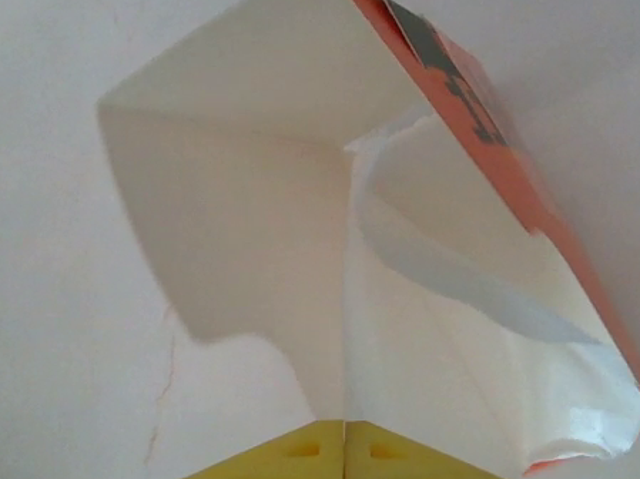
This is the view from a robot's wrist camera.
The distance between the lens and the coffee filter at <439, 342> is 8 in.
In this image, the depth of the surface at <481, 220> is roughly 8 in.
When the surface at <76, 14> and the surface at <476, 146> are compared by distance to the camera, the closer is the surface at <476, 146>.
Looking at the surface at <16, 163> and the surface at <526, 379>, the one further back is the surface at <16, 163>.
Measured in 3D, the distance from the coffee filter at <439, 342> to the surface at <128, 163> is 6 in.
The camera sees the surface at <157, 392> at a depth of 10 in.
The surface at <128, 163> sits 4 in from the camera.
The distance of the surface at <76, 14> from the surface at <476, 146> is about 9 in.
